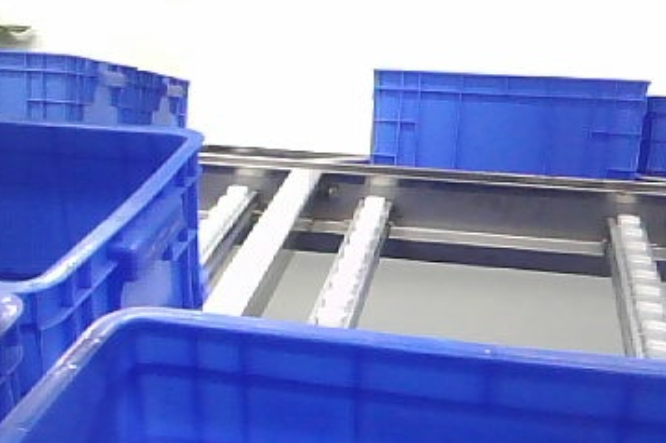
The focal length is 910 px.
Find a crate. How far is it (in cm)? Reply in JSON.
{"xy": [466, 121], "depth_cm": 145.8}
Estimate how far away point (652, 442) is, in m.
0.47
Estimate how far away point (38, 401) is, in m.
0.44
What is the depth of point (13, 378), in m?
0.52
